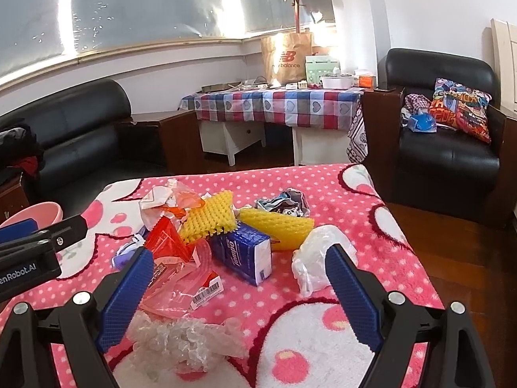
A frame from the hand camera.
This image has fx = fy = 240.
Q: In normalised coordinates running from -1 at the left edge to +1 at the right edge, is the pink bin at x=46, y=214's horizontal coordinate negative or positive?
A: negative
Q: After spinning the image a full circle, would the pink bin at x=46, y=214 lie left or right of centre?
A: left
